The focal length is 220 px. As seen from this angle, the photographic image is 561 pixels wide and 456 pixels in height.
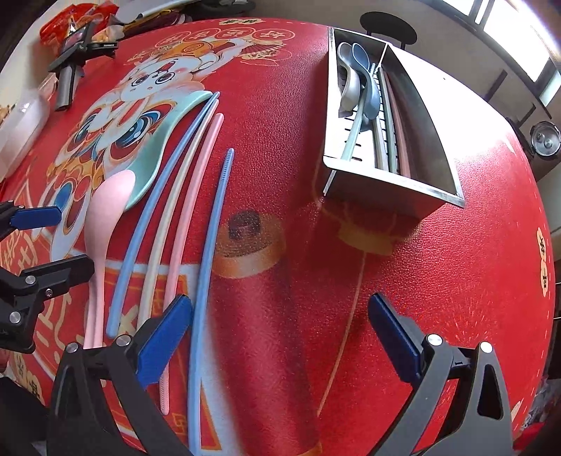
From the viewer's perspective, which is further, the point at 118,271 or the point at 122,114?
the point at 122,114

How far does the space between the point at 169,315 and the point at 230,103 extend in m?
0.183

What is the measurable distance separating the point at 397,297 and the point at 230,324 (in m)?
0.104

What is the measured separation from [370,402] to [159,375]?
0.397ft

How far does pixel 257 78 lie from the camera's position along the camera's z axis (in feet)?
0.623

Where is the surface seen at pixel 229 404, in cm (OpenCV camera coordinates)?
(-2.9, 10.0, 9.4)

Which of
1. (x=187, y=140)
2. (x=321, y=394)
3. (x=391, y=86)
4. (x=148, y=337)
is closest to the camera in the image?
(x=148, y=337)

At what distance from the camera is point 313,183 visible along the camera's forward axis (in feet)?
0.473

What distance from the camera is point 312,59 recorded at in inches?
8.43

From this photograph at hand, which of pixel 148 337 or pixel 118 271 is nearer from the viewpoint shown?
pixel 148 337

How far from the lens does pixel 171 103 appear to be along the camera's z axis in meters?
0.176

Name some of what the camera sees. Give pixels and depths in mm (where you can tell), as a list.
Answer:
- chair (389, 25)
- steel utensil holder (435, 154): 125 mm
- white container (21, 122)
- black tripod-like stand (70, 73)
- snack bag (56, 21)

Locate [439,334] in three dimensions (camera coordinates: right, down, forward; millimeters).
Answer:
(114, 72, 109)

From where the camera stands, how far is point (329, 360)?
0.106 meters

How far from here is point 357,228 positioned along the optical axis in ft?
0.440

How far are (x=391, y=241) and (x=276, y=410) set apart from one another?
0.130 metres

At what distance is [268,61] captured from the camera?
0.679ft

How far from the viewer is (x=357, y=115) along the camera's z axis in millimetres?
161
